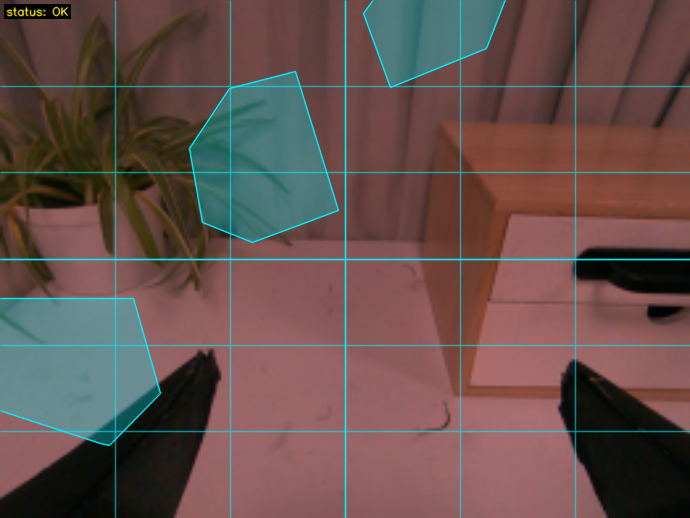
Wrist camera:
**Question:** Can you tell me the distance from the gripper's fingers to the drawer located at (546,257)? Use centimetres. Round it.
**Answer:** 29

